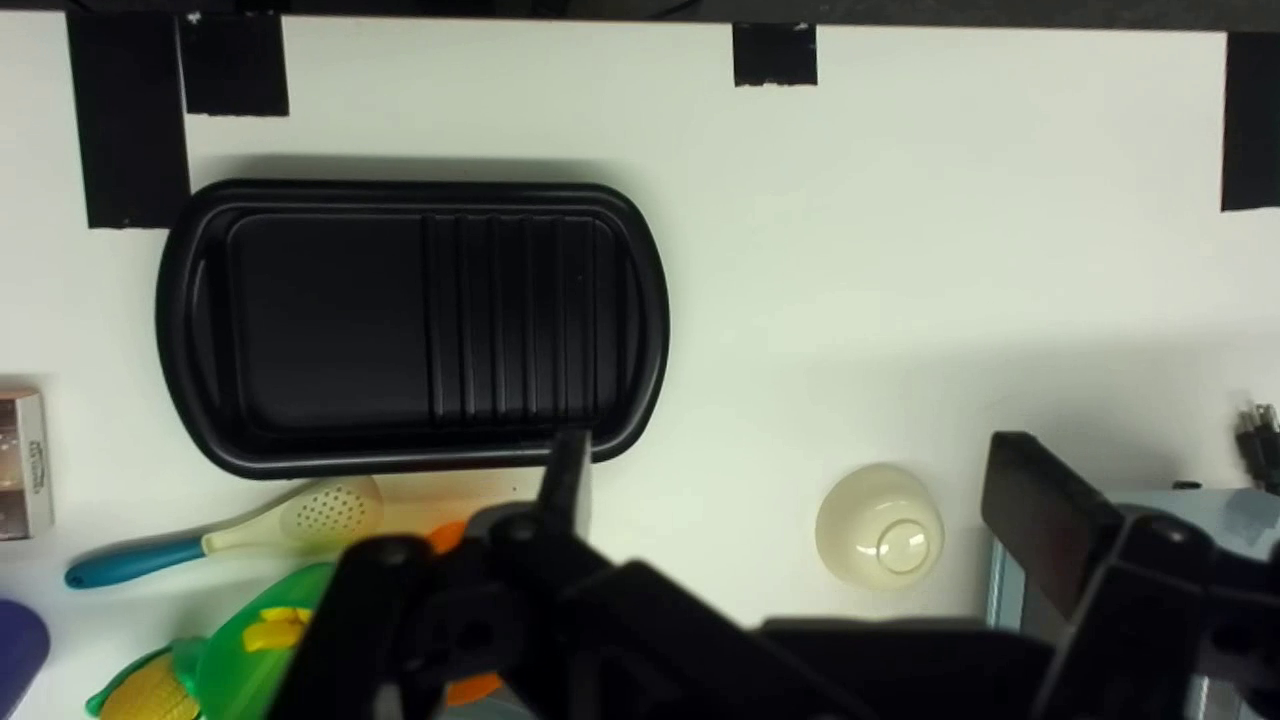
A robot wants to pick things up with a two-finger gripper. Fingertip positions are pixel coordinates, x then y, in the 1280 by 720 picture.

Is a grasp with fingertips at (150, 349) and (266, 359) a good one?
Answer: Yes

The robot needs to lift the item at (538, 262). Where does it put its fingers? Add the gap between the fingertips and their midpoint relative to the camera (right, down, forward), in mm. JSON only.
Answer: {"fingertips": [[357, 479], [385, 349]], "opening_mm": 75, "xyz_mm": [-150, 30, 406]}

